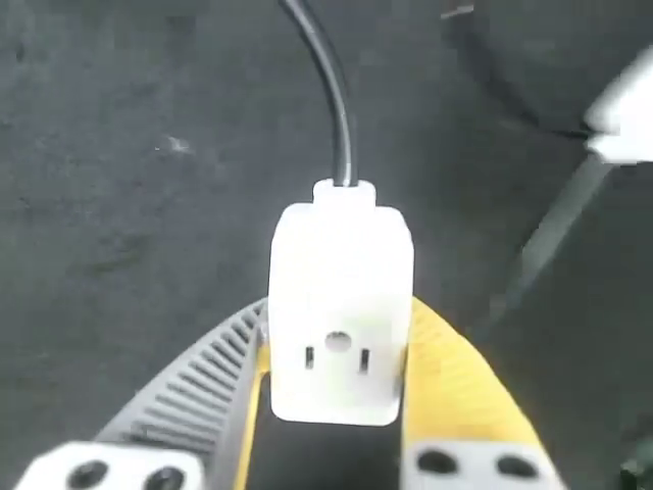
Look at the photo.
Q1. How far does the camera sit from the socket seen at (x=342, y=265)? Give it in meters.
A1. roughly 0.10 m

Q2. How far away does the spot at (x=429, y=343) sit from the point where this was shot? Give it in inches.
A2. roughly 4 in

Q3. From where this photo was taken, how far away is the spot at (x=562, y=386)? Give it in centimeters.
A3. roughly 24 cm

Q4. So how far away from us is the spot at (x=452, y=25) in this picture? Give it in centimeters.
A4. roughly 17 cm

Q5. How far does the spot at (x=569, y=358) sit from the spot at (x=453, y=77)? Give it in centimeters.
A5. roughly 15 cm

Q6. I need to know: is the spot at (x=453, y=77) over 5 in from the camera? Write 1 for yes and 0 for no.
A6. 1

